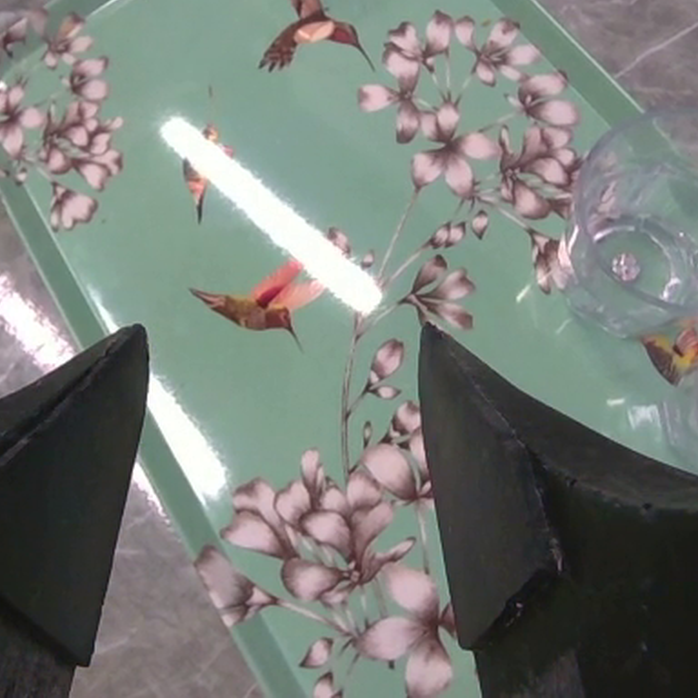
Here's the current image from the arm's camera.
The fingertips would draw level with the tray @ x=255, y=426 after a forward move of 0.08 metres.
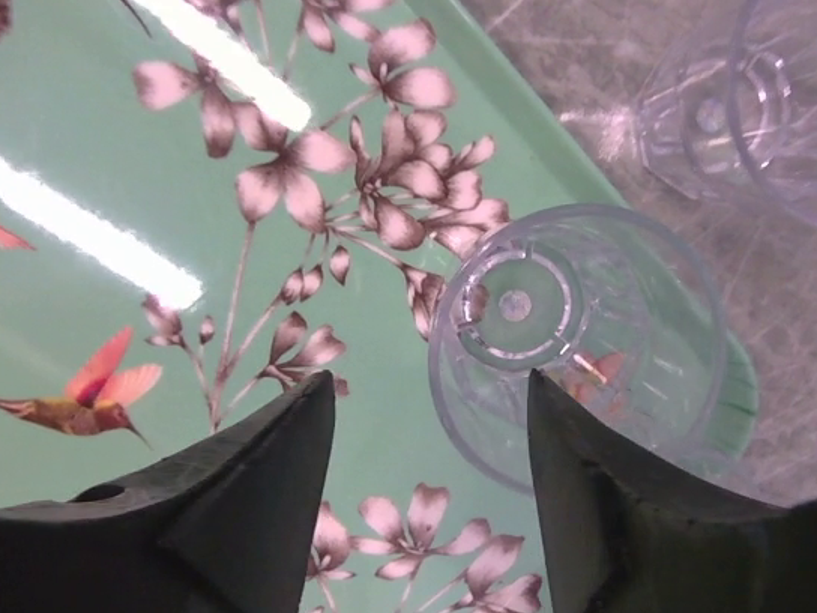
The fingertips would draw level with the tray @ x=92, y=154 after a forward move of 0.11 metres.
